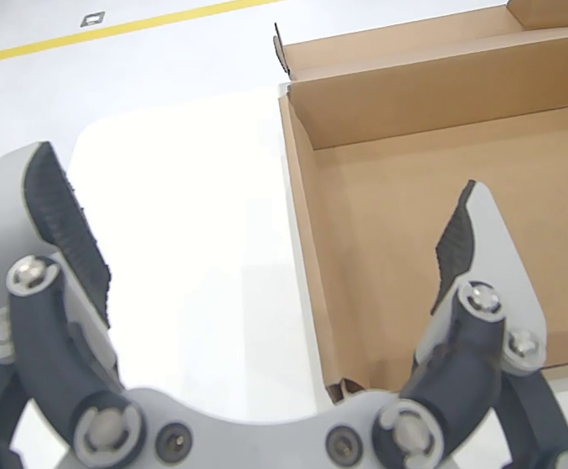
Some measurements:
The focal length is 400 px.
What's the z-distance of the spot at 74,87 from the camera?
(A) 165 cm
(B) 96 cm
(A)
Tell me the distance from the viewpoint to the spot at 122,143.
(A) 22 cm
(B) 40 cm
(B)
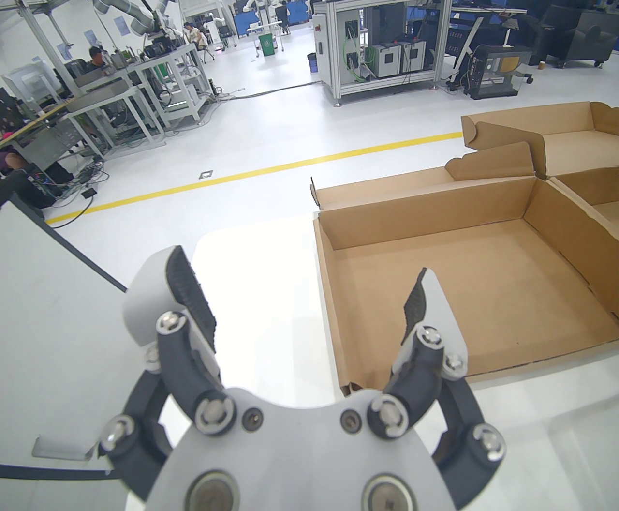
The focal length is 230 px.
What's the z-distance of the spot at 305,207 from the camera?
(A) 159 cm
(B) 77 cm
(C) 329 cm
(A)
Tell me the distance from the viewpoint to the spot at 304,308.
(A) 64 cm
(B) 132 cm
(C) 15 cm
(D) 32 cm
(D)
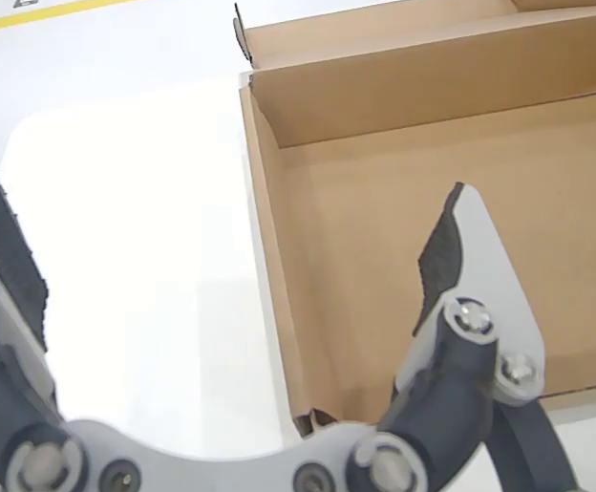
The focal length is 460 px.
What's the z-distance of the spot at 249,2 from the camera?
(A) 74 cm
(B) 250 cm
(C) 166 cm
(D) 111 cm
(C)
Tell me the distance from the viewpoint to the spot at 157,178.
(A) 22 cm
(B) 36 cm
(B)
